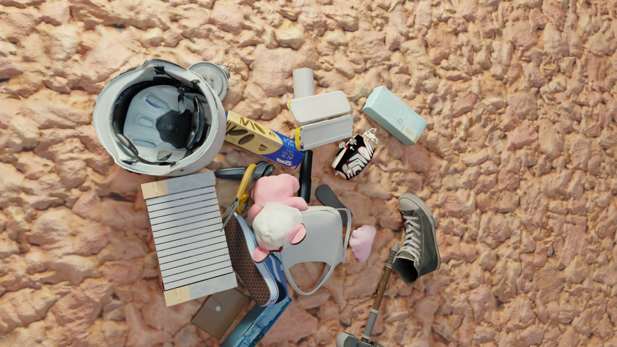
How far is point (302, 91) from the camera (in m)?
1.089
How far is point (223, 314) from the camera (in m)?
1.042
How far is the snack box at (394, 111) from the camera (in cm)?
120.6
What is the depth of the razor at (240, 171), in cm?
106.4
